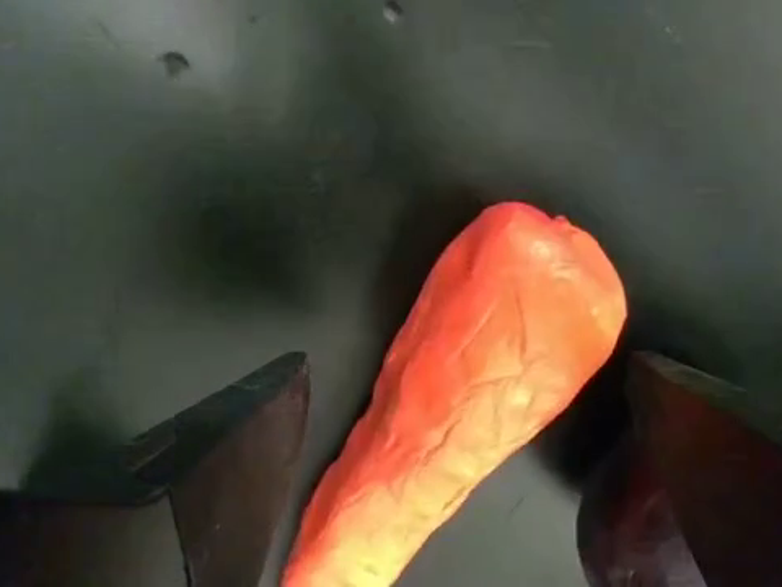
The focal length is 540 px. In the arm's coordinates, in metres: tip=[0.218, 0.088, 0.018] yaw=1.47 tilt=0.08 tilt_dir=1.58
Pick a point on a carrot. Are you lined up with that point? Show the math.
Carrot: pixel (476, 392)
Spot straight below the gripper: (483, 380)
Gap right in the picture ≈ -0.003 m
Gap up in the picture ≈ 0.000 m
Picture right, in the arm's axes = (cos(yaw), sin(yaw)) = (cos(1.47), sin(1.47)) = (0.101, 0.995)
Picture up, in the arm's axes = (-sin(yaw), cos(yaw)) = (-0.995, 0.101)
Move = gap right × picture right + gap up × picture up = -0.003 × (0.101, 0.995) + 0.000 × (-0.995, 0.101) = (0.000, -0.003) m
New position = tip + move = (0.218, 0.088) + (0.000, -0.003) = (0.218, 0.085) m
Length of the move = √(0.000² + (-0.003)²) = 0.003 m
Lined up (within 0.02 m)? 0.003 < 0.02, so yes
